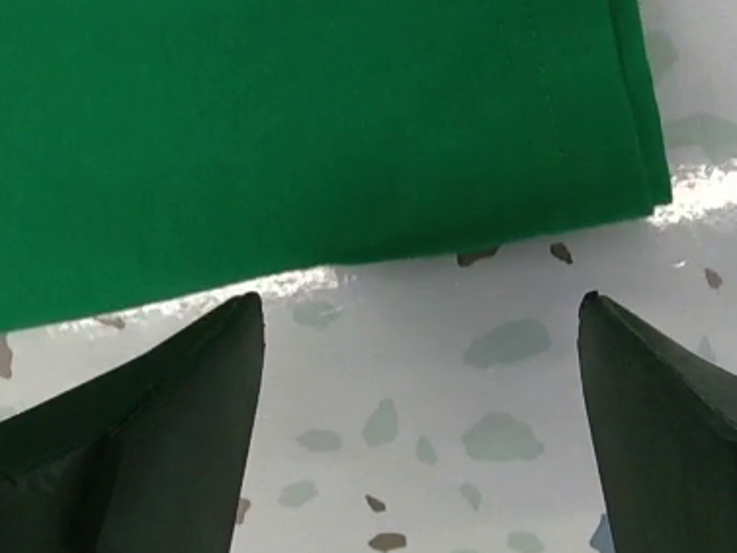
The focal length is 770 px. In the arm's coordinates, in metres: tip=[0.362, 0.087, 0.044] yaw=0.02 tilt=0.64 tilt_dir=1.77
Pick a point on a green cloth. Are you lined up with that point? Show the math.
Green cloth: pixel (161, 20)
Going straight down, the gripper lands at: (438, 267)
Error right in the image ≈ -0.060 m
Error up in the image ≈ 0.056 m
Image right, in the arm's axes = (cos(yaw), sin(yaw)) = (cos(0.02), sin(0.02)) = (1.000, 0.020)
Image up, in the arm's axes = (-sin(yaw), cos(yaw)) = (-0.020, 1.000)
Move = error right × image right + error up × image up = -0.060 × (1.000, 0.020) + 0.056 × (-0.020, 1.000) = (-0.061, 0.055) m
New position = tip + move = (0.362, 0.087) + (-0.061, 0.055) = (0.301, 0.142) m
Length of the move = √((-0.061)² + 0.055²) = 0.082 m
Lined up (within 0.02 m)? 0.082 ≥ 0.02, so no
